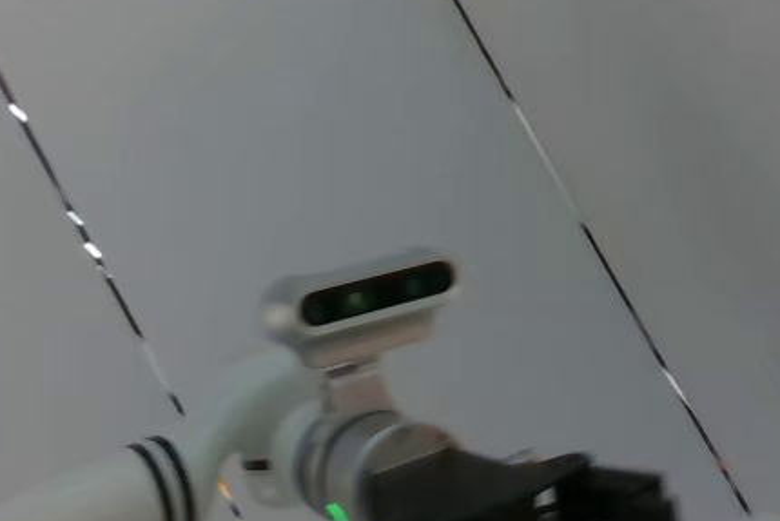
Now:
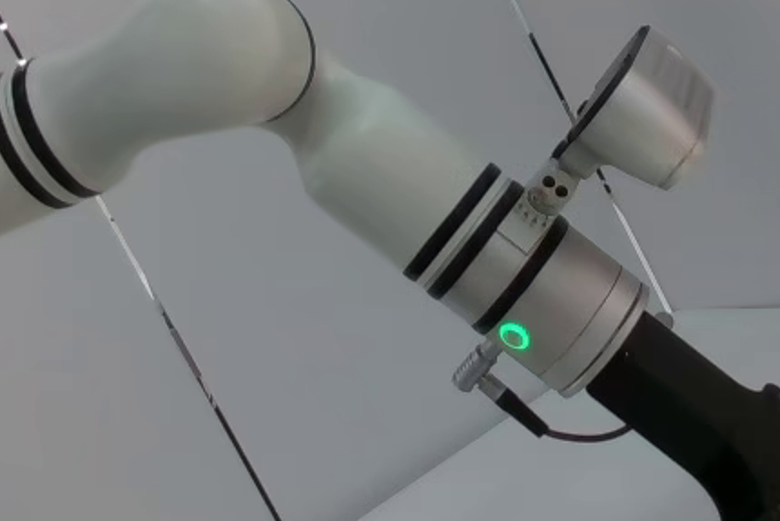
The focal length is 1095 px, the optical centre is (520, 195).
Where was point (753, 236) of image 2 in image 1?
out of view
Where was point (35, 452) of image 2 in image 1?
out of view
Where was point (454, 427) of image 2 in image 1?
out of view
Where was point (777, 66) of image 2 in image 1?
out of view
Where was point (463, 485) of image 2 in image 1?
out of view
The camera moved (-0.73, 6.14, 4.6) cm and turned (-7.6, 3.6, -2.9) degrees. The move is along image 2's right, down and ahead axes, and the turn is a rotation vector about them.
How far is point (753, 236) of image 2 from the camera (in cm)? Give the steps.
Same point in image 1: out of view, so can't triangulate
Depth by eye ≈ 88.4 cm
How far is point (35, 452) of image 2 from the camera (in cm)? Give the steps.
Same point in image 1: out of view, so can't triangulate
Depth by eye ≈ 84.9 cm
